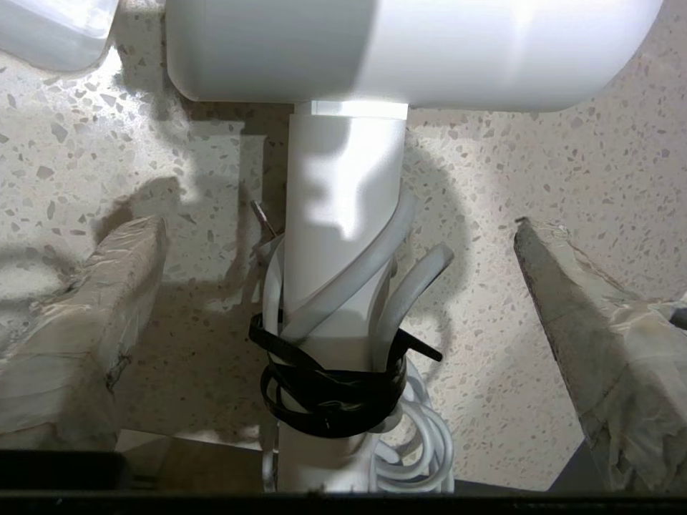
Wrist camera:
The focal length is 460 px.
### depth of the surface at (x=13, y=27)
Approximately 12.6 cm.

### I need to know if the black strap is closer than 30 cm to the camera. Write 1 for yes and 0 for no.
1

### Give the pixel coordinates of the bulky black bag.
Not in frame.

